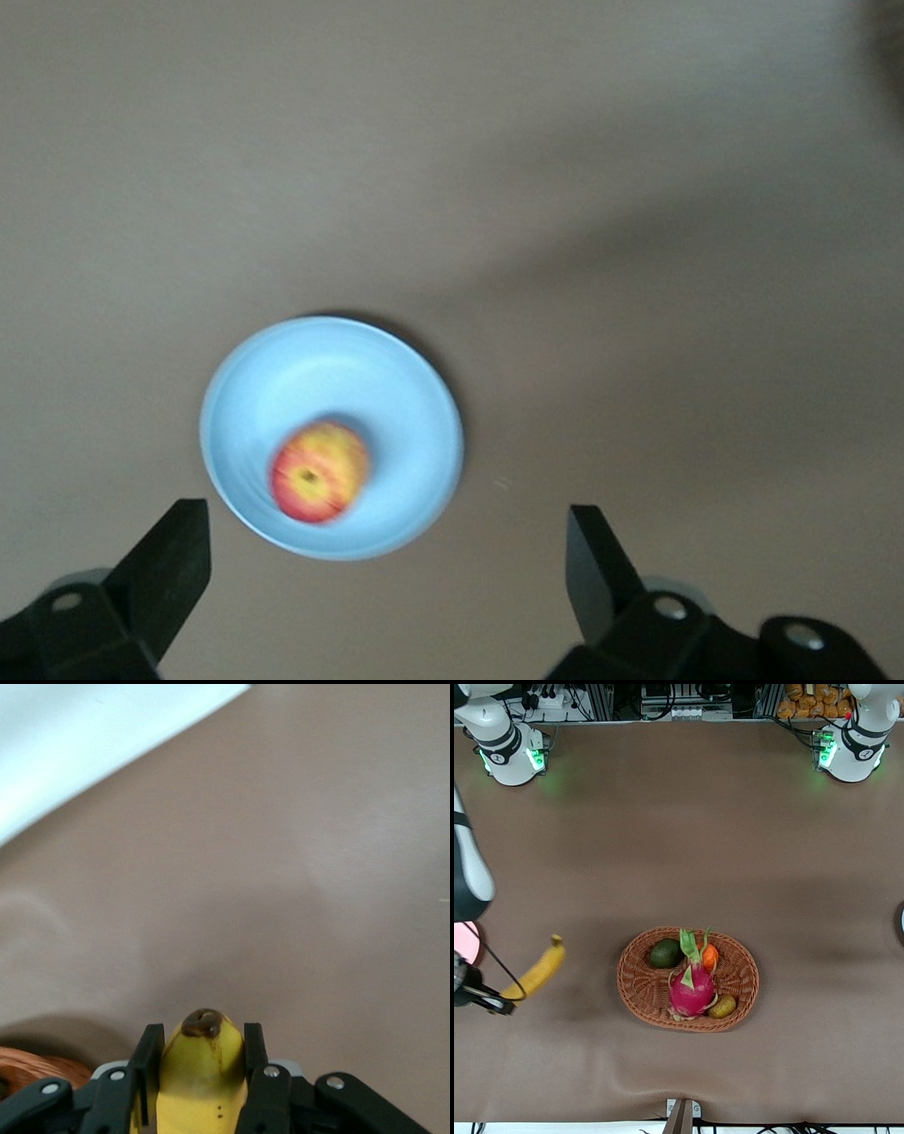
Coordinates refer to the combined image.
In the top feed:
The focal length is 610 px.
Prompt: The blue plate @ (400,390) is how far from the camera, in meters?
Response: 0.48 meters

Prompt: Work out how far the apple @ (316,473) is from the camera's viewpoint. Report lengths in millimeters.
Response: 435 millimeters

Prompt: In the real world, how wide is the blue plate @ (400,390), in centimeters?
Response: 20 centimeters

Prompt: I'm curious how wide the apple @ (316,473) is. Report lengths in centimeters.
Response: 8 centimeters

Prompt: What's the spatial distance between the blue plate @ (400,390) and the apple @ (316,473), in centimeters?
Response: 9 centimeters

